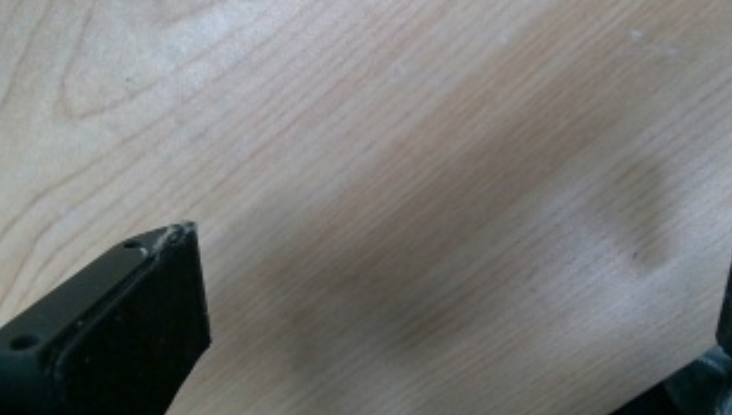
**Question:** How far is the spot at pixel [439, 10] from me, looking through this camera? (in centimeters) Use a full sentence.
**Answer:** The camera is separated from the spot at pixel [439, 10] by 9.6 centimeters.

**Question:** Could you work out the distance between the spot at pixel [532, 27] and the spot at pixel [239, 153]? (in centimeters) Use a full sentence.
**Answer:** The straight-line distance between the spot at pixel [532, 27] and the spot at pixel [239, 153] is 6.2 centimeters.

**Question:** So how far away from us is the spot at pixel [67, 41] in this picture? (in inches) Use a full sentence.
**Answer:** The distance from the camera to the spot at pixel [67, 41] is 4.2 inches.

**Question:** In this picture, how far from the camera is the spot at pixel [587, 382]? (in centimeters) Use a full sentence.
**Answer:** The spot at pixel [587, 382] has a depth from the camera of 11.5 centimeters.

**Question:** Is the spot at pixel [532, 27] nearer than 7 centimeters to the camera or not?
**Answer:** no

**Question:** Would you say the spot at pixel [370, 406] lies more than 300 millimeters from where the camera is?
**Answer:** no

